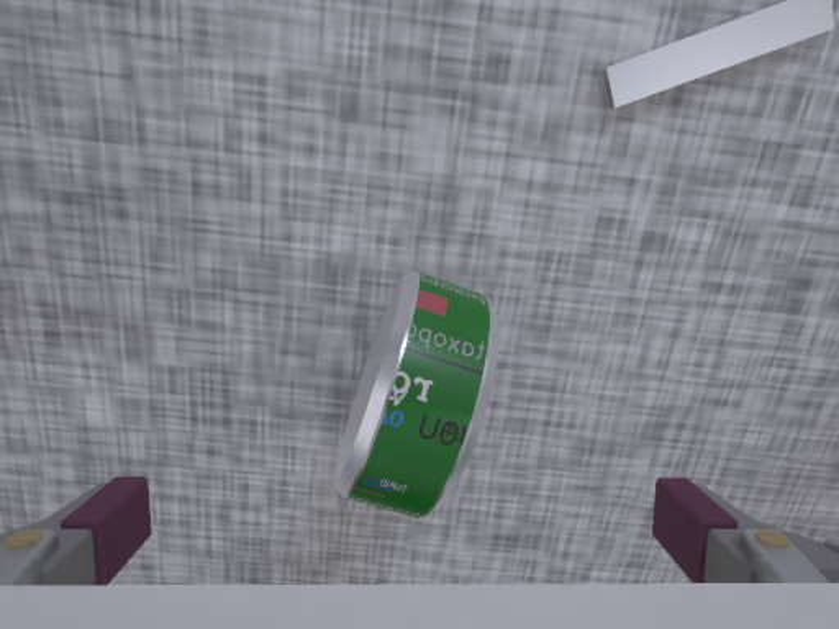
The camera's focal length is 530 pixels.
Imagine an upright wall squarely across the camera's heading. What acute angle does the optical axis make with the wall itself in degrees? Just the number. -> 20
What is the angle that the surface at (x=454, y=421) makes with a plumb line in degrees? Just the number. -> 71
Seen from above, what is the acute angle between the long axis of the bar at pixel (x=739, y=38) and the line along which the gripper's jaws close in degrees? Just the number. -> 20
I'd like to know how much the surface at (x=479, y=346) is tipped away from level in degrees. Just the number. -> 53
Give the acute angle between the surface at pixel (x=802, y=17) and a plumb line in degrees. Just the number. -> 90
